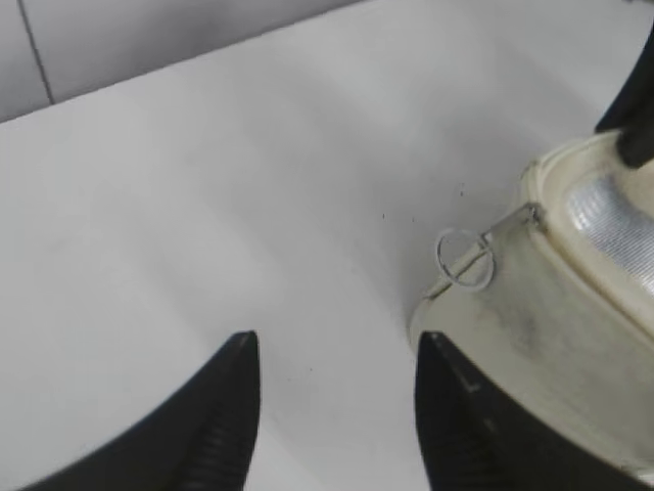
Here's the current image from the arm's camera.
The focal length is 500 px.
<question>How far does the camera sit from the spot at (561, 214)? Use metres. Round it.</question>
<answer>around 0.19 m</answer>
<question>Compared with the spot at (207, 17), is the spot at (231, 128) farther from the camera?</question>
<answer>no</answer>
<question>Which one is closer to the lens, the spot at (133, 289) or the spot at (606, 448), in this image?</question>
<answer>the spot at (606, 448)</answer>
